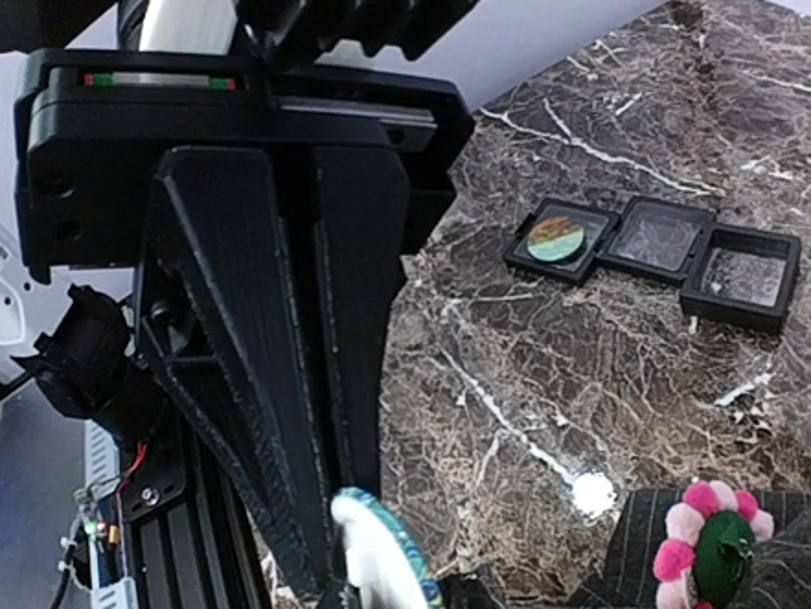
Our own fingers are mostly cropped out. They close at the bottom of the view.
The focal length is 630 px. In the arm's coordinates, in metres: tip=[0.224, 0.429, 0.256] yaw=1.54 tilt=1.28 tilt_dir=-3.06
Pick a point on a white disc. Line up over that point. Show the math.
White disc: at (388, 597)
Where the gripper would land: (408, 603)
Offset right in the picture ≈ 0.001 m
Offset up in the picture ≈ -0.002 m
Picture right, in the arm's axes = (cos(yaw), sin(yaw)) = (cos(1.54), sin(1.54)) = (0.031, 1.000)
Picture up, in the arm's axes = (-sin(yaw), cos(yaw)) = (-1.000, 0.031)
Move = offset right * picture right + offset up * picture up = 0.001 * (0.031, 1.000) + (-0.002) * (-1.000, 0.031) = (0.002, 0.001) m
New position = tip + move = (0.224, 0.429) + (0.002, 0.001) = (0.226, 0.430) m
Distance to move = sqrt(0.002^2 + 0.001^2) = 0.002 m
Lined up to begin with (within 0.02 m)? 0.002 < 0.02, so yes
